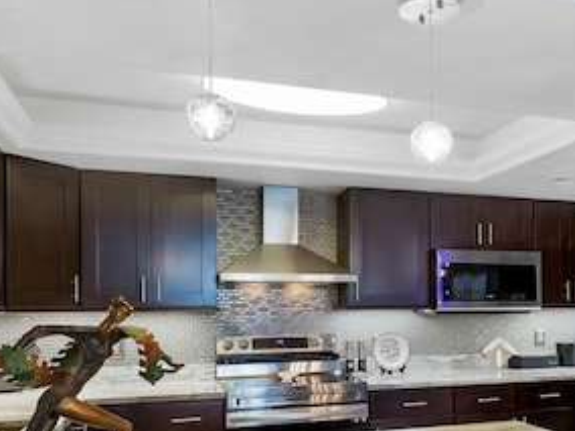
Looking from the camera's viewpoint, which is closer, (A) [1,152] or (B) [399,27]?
(B) [399,27]

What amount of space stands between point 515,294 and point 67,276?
9.28 feet

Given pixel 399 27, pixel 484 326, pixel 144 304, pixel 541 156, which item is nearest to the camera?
pixel 399 27

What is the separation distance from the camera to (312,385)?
3.80 meters

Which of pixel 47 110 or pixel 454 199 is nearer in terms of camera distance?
pixel 47 110

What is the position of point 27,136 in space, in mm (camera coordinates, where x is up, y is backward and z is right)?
(368, -3638, -1254)

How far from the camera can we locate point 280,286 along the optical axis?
4.47 m

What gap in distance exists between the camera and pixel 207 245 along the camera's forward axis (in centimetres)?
415

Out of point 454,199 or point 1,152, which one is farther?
point 454,199

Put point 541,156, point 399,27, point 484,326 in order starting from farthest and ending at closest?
point 484,326
point 541,156
point 399,27

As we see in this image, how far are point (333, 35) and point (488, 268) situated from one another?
9.50 feet

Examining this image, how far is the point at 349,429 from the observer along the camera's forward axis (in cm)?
381

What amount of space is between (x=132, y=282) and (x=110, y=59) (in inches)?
79.1

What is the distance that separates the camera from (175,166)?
394cm

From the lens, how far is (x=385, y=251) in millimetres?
4315

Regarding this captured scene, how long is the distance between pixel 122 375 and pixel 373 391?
1543 millimetres

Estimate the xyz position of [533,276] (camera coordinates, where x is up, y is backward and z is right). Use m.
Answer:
(-0.42, -4.44, 1.75)

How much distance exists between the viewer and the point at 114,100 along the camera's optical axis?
3.66 metres

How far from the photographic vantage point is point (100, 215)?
4.03 m

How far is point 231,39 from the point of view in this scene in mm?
2002

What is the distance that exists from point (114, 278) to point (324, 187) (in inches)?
56.0

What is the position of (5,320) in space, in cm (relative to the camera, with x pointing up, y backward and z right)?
(-64, -415, -161)

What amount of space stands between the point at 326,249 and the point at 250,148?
1.07 metres
